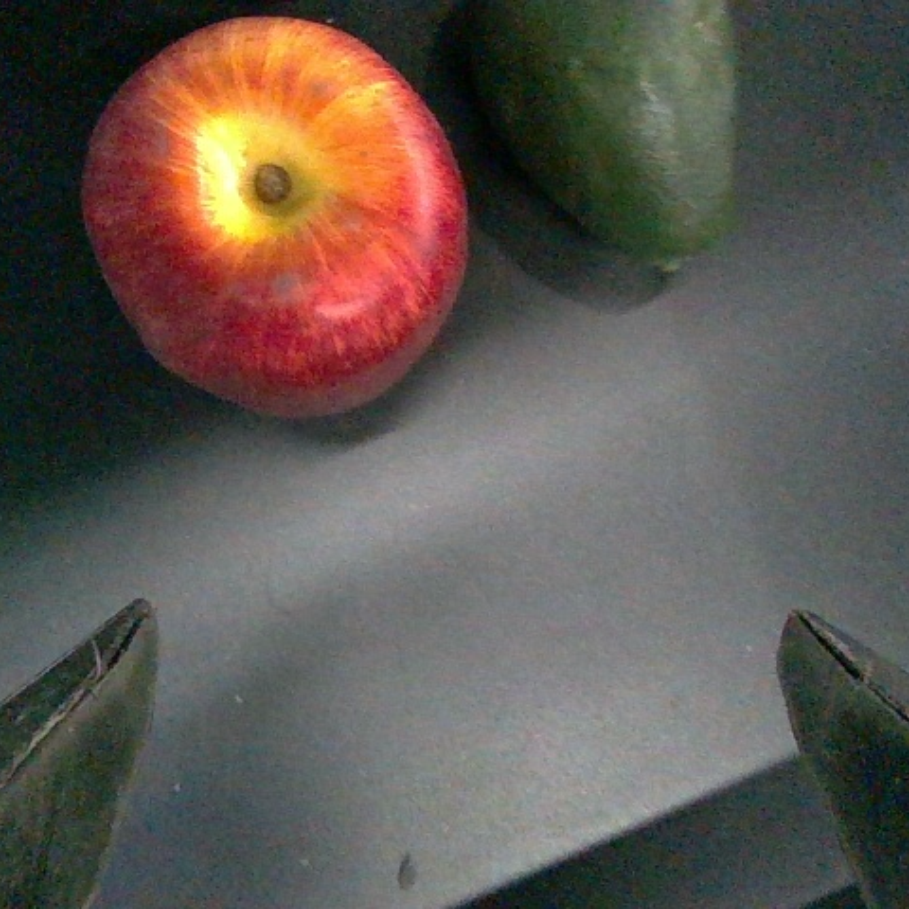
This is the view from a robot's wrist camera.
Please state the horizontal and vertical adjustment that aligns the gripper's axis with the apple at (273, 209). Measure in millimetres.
Left: 31 mm; up: 42 mm.

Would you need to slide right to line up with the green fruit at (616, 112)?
Yes.

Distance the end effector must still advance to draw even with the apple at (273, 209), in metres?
0.06 m.

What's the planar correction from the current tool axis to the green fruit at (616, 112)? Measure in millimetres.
Right: 36 mm; up: 55 mm.

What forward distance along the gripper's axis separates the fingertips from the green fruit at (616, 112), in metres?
0.10 m.

